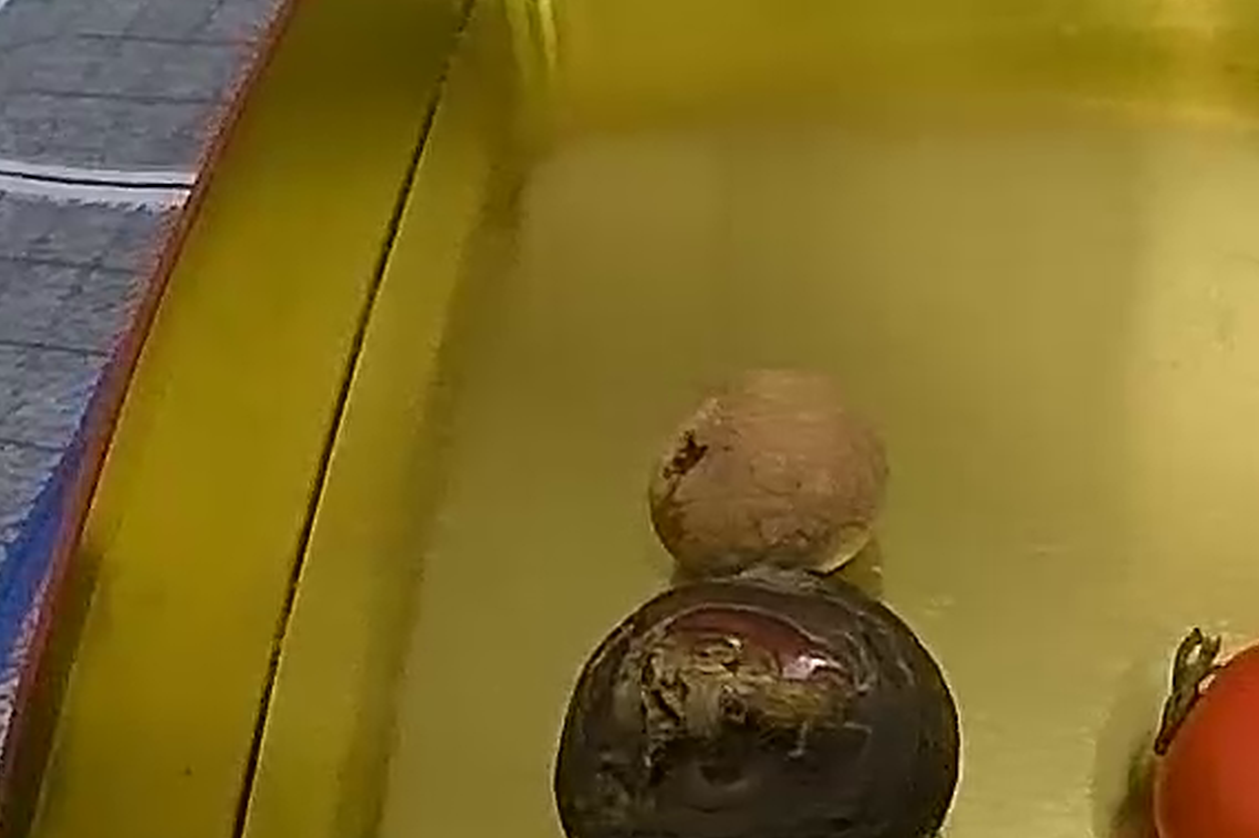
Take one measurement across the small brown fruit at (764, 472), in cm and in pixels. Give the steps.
Real size ≈ 2.6 cm
Edge pixels: (650, 476), (884, 469)
Apparent size = √((884 − 650)² + (476 − 469)²) = 234 px
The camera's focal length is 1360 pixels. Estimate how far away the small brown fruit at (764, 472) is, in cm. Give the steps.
Depth = focal length × real size / apparent size = 1360 × 2.6 / 234 = 15.1 cm
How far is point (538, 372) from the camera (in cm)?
18.1
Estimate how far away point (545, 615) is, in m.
0.162
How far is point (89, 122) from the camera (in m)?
0.220
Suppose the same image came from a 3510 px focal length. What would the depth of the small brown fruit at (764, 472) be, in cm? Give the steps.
Depth = focal length × real size / apparent size = 3510 × 2.6 / 234 = 39.0 cm
